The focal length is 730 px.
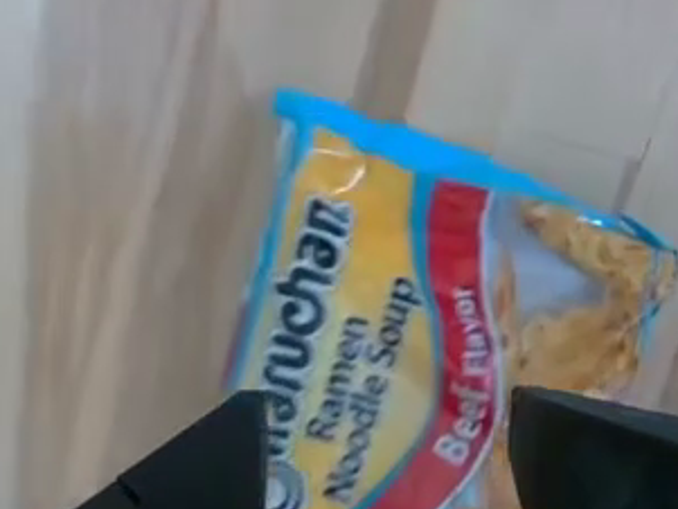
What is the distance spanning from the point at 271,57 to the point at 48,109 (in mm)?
64

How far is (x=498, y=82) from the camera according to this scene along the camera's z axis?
21.2 centimetres

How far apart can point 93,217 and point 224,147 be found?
4.4 cm

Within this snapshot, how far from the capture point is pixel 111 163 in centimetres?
20.9

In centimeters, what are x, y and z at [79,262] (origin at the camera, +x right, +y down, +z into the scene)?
(-7.7, 0.2, 21.5)

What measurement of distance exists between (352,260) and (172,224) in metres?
0.058

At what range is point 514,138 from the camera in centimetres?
21.6

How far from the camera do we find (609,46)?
0.212 metres

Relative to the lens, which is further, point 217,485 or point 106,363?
point 106,363

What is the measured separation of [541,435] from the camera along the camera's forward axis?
0.092 meters

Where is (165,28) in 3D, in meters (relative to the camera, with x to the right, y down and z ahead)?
(-0.048, -0.062, 0.202)

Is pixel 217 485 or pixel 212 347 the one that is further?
pixel 212 347

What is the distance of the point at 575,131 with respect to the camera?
0.710 feet

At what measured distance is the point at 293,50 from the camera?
20.6 cm

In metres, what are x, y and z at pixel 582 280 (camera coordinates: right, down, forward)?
(0.065, 0.007, 0.196)

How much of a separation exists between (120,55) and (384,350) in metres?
0.108

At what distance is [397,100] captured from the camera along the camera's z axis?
21.1 centimetres

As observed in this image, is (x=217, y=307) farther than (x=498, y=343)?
Yes

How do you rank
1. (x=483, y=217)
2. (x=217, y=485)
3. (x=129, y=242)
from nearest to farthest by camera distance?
(x=217, y=485), (x=483, y=217), (x=129, y=242)

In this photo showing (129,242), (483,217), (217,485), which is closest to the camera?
(217,485)

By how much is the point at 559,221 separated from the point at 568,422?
0.372 ft

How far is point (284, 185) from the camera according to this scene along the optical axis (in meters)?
0.193
